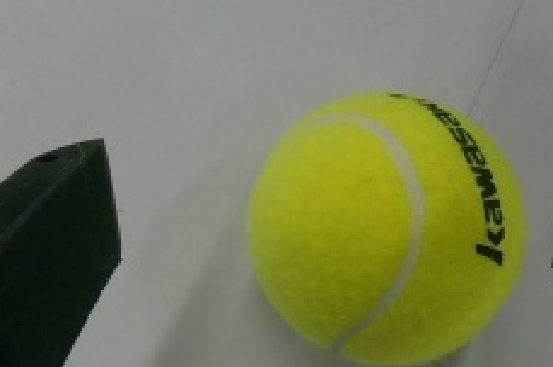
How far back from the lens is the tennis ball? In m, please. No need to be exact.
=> 0.10
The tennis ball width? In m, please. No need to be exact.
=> 0.06
